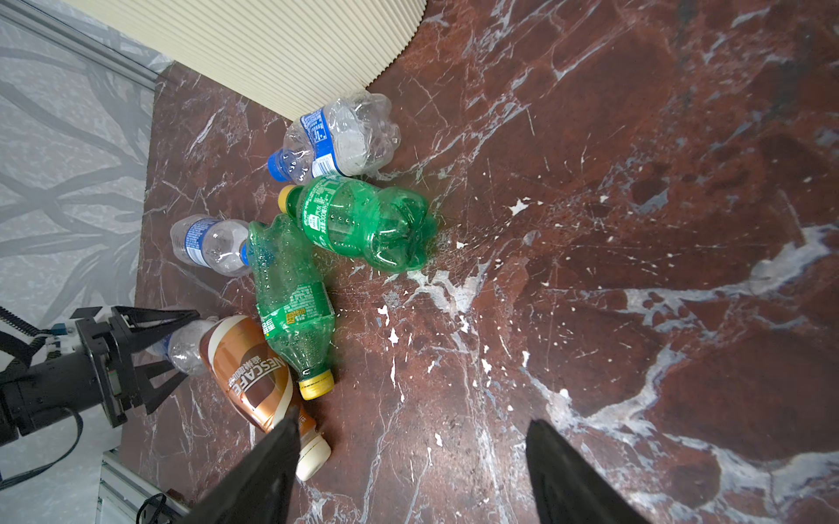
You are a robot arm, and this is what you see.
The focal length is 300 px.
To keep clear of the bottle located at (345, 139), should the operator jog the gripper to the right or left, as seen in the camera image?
right
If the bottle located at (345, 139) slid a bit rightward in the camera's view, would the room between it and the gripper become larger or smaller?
smaller
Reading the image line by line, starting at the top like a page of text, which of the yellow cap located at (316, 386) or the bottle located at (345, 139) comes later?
the yellow cap
